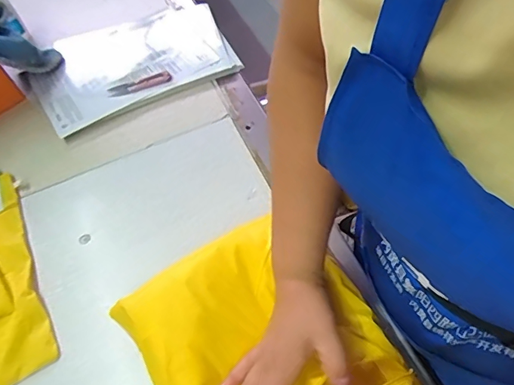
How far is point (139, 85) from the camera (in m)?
0.71
